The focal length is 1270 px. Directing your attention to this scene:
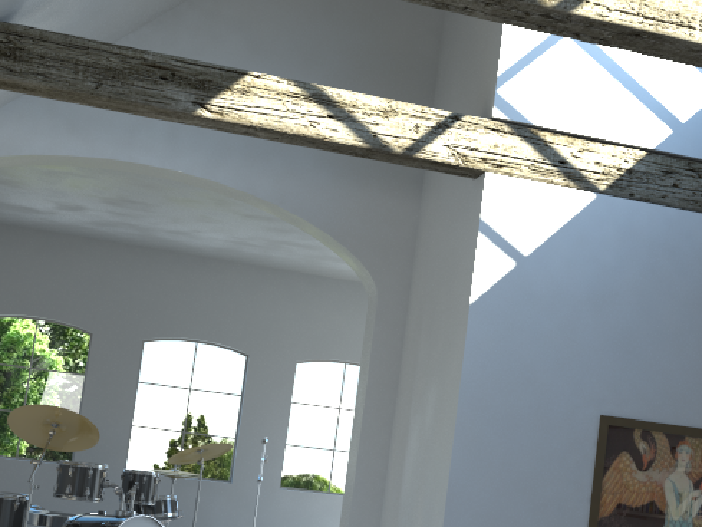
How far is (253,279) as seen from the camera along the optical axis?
39.2 ft

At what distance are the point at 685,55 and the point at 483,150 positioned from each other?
1.87m

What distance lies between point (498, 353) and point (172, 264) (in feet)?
21.8

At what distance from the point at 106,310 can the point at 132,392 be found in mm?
764

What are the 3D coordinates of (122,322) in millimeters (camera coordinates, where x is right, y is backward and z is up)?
(-2023, -11666, -537)

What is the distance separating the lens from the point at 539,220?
18.7 ft

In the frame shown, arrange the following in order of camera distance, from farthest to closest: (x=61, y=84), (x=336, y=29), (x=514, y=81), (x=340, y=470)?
(x=340, y=470) → (x=336, y=29) → (x=514, y=81) → (x=61, y=84)

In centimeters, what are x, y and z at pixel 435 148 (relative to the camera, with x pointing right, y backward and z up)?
(38, -567, 51)

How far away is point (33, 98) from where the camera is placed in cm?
664

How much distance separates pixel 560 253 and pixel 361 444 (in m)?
1.67

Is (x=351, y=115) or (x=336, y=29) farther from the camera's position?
(x=336, y=29)

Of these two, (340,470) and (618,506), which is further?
(340,470)

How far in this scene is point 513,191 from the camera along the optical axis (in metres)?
5.70

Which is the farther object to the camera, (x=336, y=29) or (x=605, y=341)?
(x=336, y=29)

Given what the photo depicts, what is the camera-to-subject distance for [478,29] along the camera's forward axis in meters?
6.25

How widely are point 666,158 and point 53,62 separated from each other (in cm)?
272

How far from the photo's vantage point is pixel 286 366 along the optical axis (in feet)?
39.0

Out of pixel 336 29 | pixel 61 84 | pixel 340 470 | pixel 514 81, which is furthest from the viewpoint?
pixel 340 470

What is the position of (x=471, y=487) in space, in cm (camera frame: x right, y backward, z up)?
(52, -549, -98)

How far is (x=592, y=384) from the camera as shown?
5.65 m

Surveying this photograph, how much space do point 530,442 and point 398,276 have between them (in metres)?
1.58

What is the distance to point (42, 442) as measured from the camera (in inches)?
363

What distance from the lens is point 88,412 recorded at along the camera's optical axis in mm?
11508
